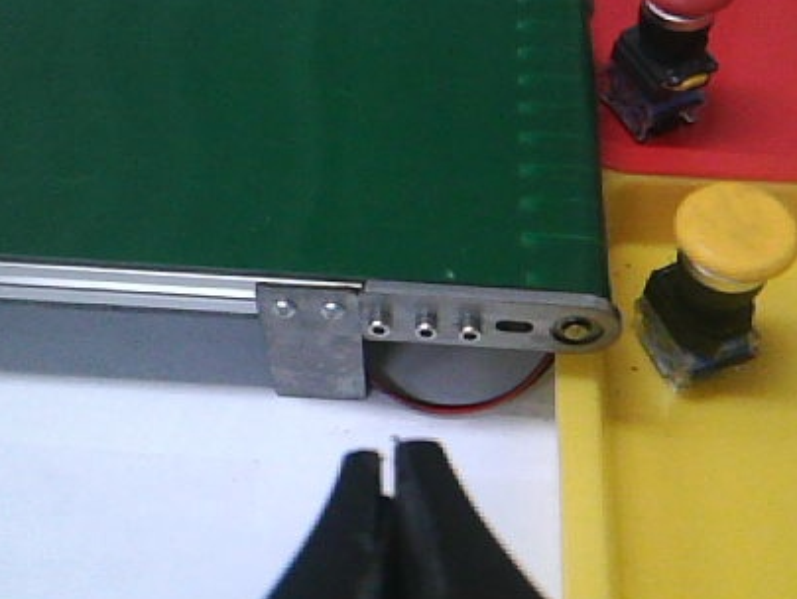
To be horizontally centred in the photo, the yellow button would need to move left.
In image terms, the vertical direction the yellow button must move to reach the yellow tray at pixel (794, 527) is down.
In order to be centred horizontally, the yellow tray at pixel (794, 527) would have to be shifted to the left.
